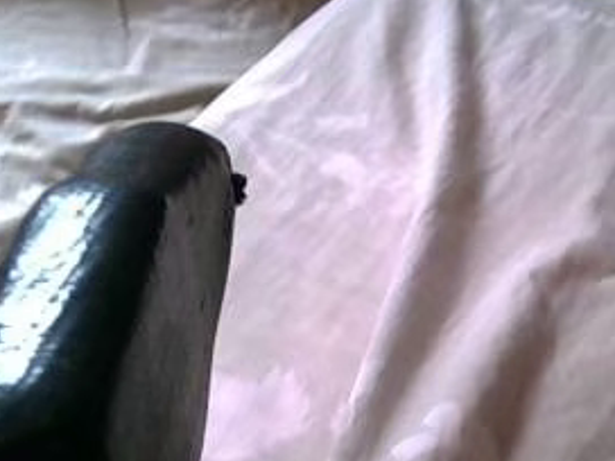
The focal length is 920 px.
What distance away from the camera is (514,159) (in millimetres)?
445

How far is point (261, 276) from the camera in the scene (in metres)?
0.405

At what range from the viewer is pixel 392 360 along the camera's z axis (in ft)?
1.102

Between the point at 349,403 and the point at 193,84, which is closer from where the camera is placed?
the point at 349,403

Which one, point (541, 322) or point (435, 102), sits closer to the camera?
point (541, 322)

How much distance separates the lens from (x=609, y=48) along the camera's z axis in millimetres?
515

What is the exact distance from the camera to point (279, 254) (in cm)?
41.6

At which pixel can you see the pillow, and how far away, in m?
(460, 297), 0.363 m

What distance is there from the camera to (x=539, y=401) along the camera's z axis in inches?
12.39

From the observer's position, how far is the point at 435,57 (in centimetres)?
52.9

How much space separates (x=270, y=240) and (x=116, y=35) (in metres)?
0.411

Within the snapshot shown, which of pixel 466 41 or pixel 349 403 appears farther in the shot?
pixel 466 41

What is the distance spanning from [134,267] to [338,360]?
0.948 ft

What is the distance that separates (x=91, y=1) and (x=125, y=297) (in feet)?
2.623

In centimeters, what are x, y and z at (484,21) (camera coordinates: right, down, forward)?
(11.0, -12.8, 56.0)

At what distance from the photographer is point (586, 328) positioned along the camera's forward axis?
340mm

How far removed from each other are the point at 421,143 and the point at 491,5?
15.8cm

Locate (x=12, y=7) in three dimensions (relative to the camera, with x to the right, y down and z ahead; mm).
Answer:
(-244, -185, 822)
